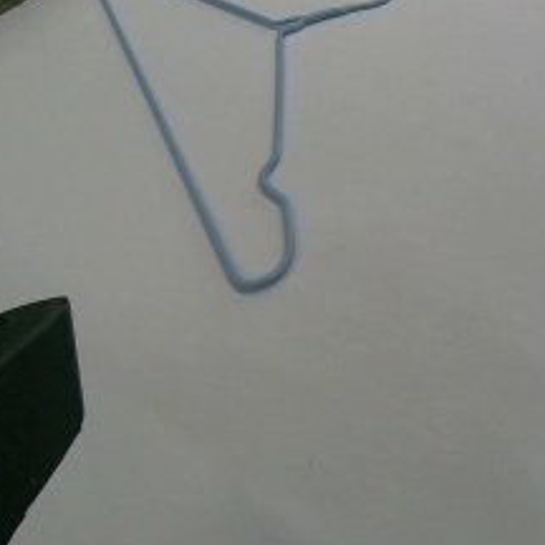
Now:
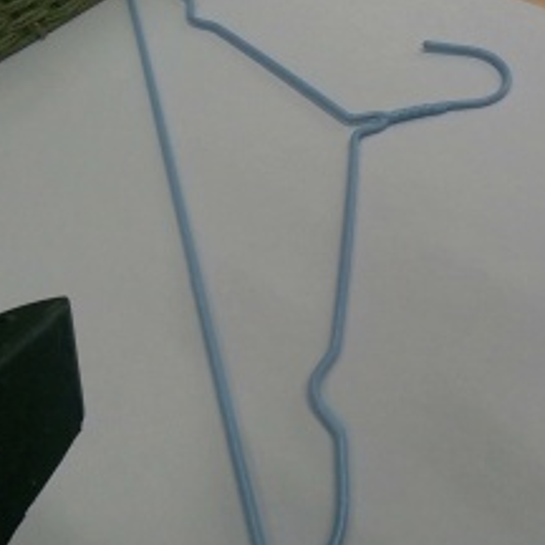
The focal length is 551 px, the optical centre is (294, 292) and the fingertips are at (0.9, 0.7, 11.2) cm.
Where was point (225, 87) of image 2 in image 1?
[173, 16]
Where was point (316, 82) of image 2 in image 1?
[244, 5]
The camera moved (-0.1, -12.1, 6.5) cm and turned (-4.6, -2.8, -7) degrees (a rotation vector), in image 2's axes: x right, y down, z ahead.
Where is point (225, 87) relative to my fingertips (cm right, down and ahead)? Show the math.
In image 1: (173, 16)
Lens distortion: small
Without the rotation = (173, 16) rotated by (4.6, 2.8, 7) degrees = (234, -51)
Disparity in y = -51 − 87 = -138 px
Pixels from centre = -51 − 292 = -343 px
Depth = (focal length × move down − pixels from centre × move ahead) ÷ disparity = (551 × (-12.1) − (-343) × 6.5) ÷ (-138) = (-6667.1 − (-2229.5)) ÷ (-138) = -4437.6 ÷ (-138) = 32.2 cm
Right of the camera = (x − centre x) × depth ÷ focal length = (225 − 294) × 32.2 ÷ 551 = -4.0 cm
Down from the camera = (y − centre y) × depth ÷ focal length = (87 − 292) × 32.2 ÷ 551 = -12.0 cm
From the fingertips = (right, down, depth) − fingertips = (-4.0, -12.0, 32.2) − (0.9, 0.7, 11.2) = (-4.9, -12.7, 21.0) cm
Between the fingers? no
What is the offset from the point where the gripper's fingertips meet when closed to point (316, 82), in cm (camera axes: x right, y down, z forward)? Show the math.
In image 1: (244, 5)
Lens distortion: small
Without the rotation = (244, 5) rotated by (4.6, 2.8, 7) degrees = (309, -56)
Disparity in y = -56 − 82 = -138 px
Pixels from centre = -56 − 292 = -348 px
Depth = (focal length × move down − pixels from centre × move ahead) ÷ disparity = (551 × (-12.1) − (-348) × 6.5) ÷ (-138) = (-6667.1 − (-2262)) ÷ (-138) = -4405.1 ÷ (-138) = 31.9 cm
Right of the camera = (x − centre x) × depth ÷ focal length = (316 − 294) × 31.9 ÷ 551 = 1.3 cm
Down from the camera = (y − centre y) × depth ÷ focal length = (82 − 292) × 31.9 ÷ 551 = -12.2 cm
From the fingertips = (right, down, depth) − fingertips = (1.3, -12.2, 31.9) − (0.9, 0.7, 11.2) = (0.4, -12.9, 20.7) cm
Between the fingers? no
